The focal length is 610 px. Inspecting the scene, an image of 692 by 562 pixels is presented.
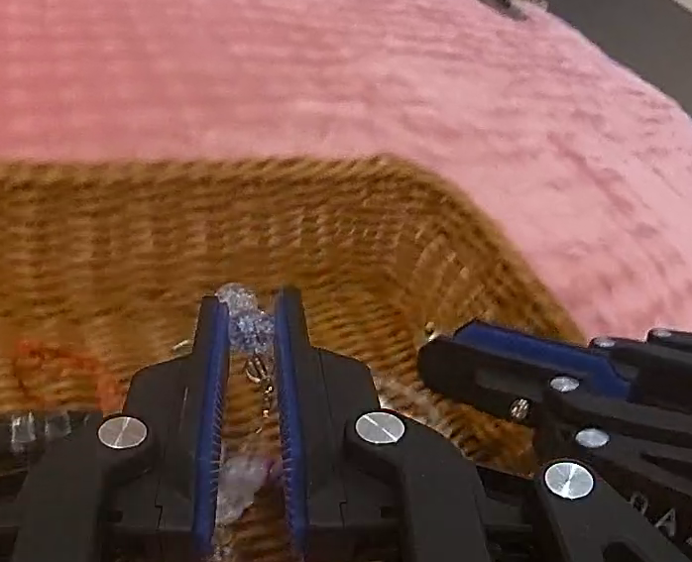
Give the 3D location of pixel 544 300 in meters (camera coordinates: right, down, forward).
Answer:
(0.082, 0.010, 0.244)

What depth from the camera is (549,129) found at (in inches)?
20.83

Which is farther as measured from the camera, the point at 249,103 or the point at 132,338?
the point at 249,103

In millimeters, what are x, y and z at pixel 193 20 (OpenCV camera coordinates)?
(-122, -212, 455)

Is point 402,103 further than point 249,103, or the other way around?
point 402,103

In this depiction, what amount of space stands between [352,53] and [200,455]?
476 millimetres

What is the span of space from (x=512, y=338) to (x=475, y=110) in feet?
1.178

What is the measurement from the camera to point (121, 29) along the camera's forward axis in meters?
0.407

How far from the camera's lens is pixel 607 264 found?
396 mm

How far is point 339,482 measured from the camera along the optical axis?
0.255ft

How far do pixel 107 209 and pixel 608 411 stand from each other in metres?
0.180

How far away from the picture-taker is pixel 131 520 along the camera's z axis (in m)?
0.070

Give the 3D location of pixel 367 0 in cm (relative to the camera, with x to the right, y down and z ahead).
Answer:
(3.0, -31.1, 63.3)

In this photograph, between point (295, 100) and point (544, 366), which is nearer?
point (544, 366)

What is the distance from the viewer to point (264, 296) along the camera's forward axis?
0.263 meters

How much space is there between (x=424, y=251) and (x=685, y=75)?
153.6 centimetres

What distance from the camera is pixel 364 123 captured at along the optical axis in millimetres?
412

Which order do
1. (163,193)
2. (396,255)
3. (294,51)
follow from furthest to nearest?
1. (294,51)
2. (396,255)
3. (163,193)

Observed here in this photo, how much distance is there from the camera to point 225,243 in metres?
0.246

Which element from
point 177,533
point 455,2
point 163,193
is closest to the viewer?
point 177,533

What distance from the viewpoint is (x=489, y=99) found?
53.2 cm

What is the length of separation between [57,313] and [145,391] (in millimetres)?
148

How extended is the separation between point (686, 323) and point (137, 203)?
35.9 centimetres
